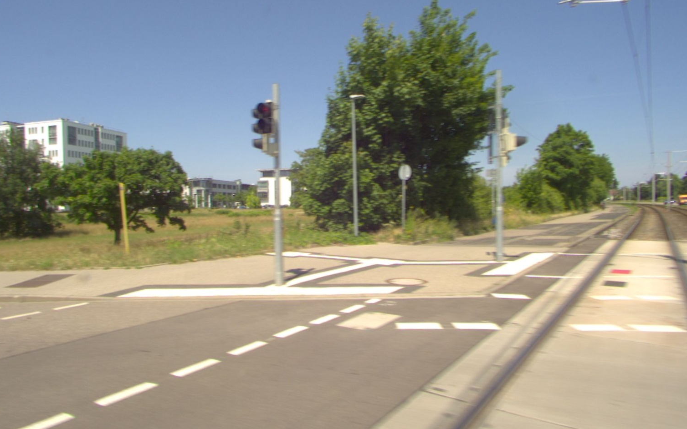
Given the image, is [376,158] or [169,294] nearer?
[169,294]

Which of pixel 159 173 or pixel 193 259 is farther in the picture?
pixel 159 173

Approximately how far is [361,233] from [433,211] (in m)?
6.05

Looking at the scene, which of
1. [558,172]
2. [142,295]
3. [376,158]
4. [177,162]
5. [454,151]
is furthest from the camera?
[558,172]

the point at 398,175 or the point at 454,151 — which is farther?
the point at 454,151

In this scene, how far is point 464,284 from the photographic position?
333 inches

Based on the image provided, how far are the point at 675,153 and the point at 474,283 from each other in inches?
2466

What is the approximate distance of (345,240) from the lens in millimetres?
16437

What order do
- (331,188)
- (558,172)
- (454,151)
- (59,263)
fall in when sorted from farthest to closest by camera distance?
(558,172) → (454,151) → (331,188) → (59,263)

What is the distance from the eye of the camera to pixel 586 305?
6937mm

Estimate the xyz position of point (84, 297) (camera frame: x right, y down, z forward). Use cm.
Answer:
(-439, 136, 726)

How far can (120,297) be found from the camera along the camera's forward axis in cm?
736

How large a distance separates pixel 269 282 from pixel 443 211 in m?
17.7

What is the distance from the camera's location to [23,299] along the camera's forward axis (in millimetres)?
7216

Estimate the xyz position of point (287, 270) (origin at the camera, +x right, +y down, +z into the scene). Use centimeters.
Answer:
(-124, 119, 978)

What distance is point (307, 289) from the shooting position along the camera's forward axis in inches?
310

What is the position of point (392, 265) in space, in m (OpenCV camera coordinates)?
(1.15, 1.16, 10.69)

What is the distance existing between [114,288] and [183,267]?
2.12 m

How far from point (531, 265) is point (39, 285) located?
1056 cm

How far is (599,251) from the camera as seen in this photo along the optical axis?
14440 millimetres

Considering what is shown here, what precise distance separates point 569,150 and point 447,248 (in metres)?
47.0

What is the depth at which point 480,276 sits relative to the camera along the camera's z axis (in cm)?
915

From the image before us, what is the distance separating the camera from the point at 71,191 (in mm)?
28206
